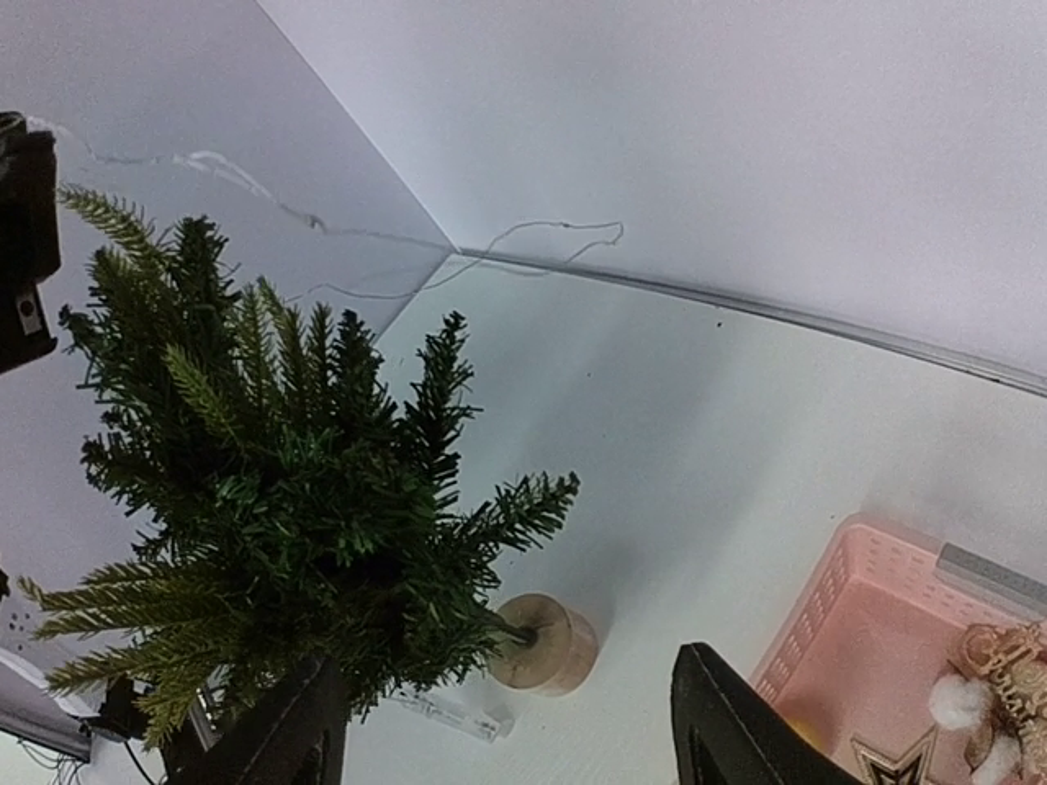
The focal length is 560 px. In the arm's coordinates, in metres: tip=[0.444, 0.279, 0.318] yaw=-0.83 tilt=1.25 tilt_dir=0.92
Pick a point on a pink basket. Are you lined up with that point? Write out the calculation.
Pink basket: at (853, 666)
Going straight down, the gripper lands at: (738, 754)
Error right in the picture ≈ 0.087 m
Error up in the picture ≈ 0.038 m
Picture right, in the arm's axes = (cos(yaw), sin(yaw)) = (cos(-0.83), sin(-0.83)) = (0.675, -0.738)
Picture up, in the arm's axes = (-sin(yaw), cos(yaw)) = (0.738, 0.675)
Move = error right × picture right + error up × picture up = 0.087 × (0.675, -0.738) + 0.038 × (0.738, 0.675) = (0.087, -0.039) m
Goal = tip + move = (0.444, 0.279) + (0.087, -0.039) = (0.531, 0.240) m
Distance to move = √(0.087² + (-0.039)²) = 0.095 m
Lined up (within 0.02 m)? 0.095 ≥ 0.02, so no
